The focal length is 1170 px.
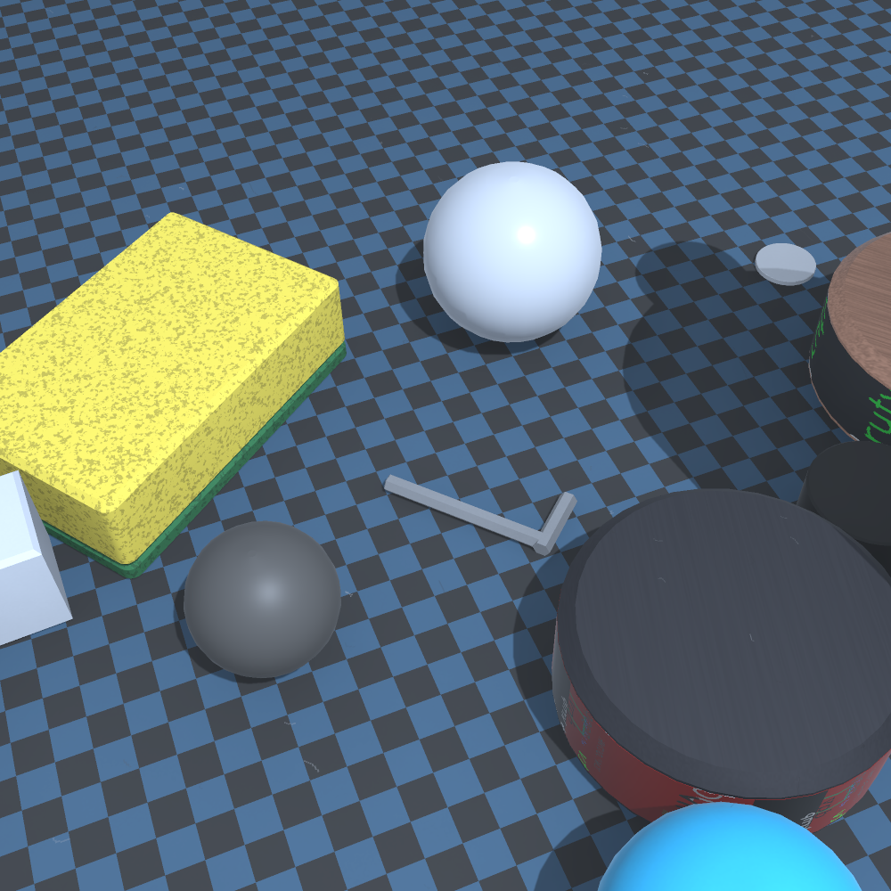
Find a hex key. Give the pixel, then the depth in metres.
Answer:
[487,519], 0.334 metres

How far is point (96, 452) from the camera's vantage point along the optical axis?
0.315 metres

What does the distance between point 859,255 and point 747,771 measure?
0.588ft

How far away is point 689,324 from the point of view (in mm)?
391

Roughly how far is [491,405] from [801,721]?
0.484 ft

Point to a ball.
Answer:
[512,251]

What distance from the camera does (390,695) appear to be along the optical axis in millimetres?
303

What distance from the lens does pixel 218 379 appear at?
332 millimetres

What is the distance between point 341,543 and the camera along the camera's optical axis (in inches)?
13.18

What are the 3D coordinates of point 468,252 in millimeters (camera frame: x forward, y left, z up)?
(349, -7, 58)

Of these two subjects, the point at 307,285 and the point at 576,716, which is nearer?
the point at 576,716

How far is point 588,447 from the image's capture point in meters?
0.356

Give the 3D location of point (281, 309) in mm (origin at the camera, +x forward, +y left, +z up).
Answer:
(351, 49, 41)

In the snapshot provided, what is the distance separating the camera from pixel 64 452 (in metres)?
0.315

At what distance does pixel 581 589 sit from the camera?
0.281m

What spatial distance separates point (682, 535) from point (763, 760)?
0.200 ft

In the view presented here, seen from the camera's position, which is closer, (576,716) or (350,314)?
(576,716)

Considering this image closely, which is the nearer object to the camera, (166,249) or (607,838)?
(607,838)

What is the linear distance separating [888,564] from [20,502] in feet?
0.753
